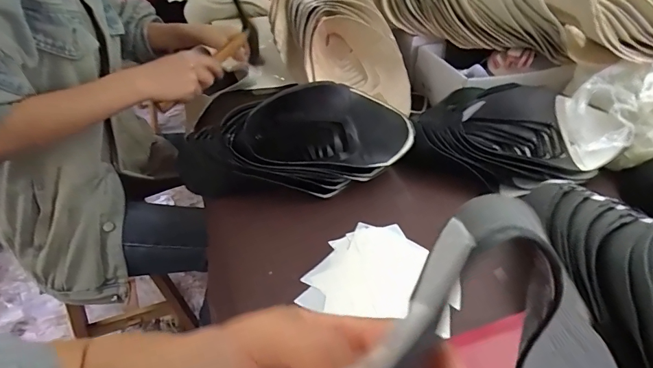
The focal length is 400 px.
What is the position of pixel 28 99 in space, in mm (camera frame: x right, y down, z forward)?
(-364, -103, 491)

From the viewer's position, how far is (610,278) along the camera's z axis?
1.210ft

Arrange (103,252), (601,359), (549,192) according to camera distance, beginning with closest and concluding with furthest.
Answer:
(601,359), (549,192), (103,252)

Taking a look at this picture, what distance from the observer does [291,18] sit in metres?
0.744

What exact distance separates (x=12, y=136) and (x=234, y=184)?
260 mm

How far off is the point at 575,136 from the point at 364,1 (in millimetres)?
432

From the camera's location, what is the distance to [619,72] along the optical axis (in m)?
0.576

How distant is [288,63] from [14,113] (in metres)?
0.481

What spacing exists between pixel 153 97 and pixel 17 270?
45.15 inches

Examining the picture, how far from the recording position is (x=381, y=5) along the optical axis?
2.489 feet

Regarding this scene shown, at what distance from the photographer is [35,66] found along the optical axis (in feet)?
1.795

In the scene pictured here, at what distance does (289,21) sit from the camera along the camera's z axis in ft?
2.457

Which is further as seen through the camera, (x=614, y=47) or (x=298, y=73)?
(x=298, y=73)

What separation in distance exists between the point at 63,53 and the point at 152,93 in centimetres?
12.8

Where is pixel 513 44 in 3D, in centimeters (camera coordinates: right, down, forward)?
(30.8, -23.0, 66.3)

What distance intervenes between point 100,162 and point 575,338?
75.0cm

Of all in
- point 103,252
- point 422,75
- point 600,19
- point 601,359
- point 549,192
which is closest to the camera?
point 601,359

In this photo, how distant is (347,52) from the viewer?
81.7 centimetres

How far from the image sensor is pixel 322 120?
0.619 m

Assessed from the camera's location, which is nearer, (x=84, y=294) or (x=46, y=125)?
(x=46, y=125)

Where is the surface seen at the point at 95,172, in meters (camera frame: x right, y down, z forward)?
(-0.395, -0.019, 0.689)

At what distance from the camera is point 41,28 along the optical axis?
1.809 ft

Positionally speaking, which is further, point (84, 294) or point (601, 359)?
point (84, 294)
